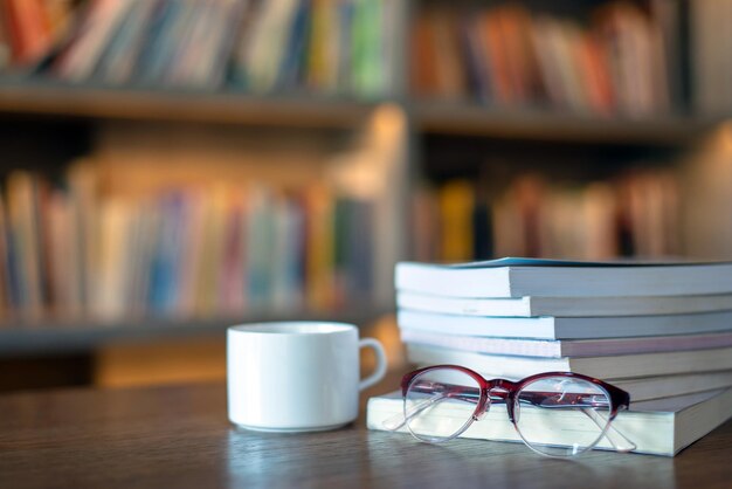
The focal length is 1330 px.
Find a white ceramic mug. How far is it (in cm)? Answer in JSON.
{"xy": [296, 374], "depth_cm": 84.0}
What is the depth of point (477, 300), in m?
0.845
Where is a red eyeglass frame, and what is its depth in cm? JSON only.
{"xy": [513, 388], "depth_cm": 79.1}
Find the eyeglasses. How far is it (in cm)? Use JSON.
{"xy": [526, 403], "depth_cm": 79.5}
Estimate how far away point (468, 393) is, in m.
0.811
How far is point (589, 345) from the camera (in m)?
0.810
